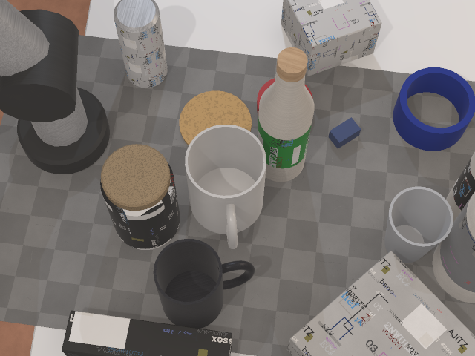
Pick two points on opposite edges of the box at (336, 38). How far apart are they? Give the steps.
Physical span ≈ 11.5 cm
Edge pixels: (288, 38), (377, 38)
Span in the image = 377 - 288 = 89 px
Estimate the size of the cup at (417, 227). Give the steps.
Physical span ≈ 6.9 cm
Edge pixels: (394, 197), (433, 247)
Span in the image = sqrt((433 - 394)^2 + (247 - 197)^2) = 63 px
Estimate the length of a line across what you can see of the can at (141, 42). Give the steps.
Physical span ≈ 5.0 cm
Edge pixels: (120, 46), (162, 40)
Span in the image = sqrt((162 - 120)^2 + (46 - 40)^2) = 42 px
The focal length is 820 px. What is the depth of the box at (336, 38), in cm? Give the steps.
Depth = focal length * physical span / span in the image = 820 * 11.5 / 89 = 106.0 cm
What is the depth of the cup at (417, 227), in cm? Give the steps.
Depth = focal length * physical span / span in the image = 820 * 6.9 / 63 = 89.8 cm
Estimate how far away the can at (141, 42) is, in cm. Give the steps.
Depth = focal length * physical span / span in the image = 820 * 5.0 / 42 = 97.6 cm
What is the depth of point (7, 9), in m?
0.79
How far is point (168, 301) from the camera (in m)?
0.85
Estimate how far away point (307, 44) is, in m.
1.02
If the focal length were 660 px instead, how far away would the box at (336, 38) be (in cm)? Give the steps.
Depth = focal length * physical span / span in the image = 660 * 11.5 / 89 = 85.3 cm
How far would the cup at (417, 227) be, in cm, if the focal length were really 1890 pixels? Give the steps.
Depth = focal length * physical span / span in the image = 1890 * 6.9 / 63 = 207.0 cm
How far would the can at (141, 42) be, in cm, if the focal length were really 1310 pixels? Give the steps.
Depth = focal length * physical span / span in the image = 1310 * 5.0 / 42 = 156.0 cm
